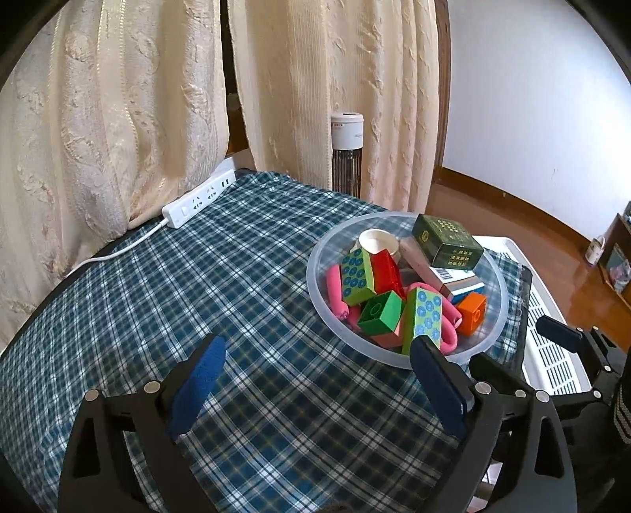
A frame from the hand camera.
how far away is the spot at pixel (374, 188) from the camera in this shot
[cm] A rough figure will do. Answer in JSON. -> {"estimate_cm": 94}
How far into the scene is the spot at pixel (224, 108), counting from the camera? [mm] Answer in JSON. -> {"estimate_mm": 385}
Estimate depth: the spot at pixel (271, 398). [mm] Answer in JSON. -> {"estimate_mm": 184}
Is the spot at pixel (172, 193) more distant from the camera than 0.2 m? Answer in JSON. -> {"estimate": true}
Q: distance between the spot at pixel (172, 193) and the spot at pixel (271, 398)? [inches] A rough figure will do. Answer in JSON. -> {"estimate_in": 15}
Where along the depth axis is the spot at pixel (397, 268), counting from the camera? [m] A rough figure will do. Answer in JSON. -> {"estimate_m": 0.27}
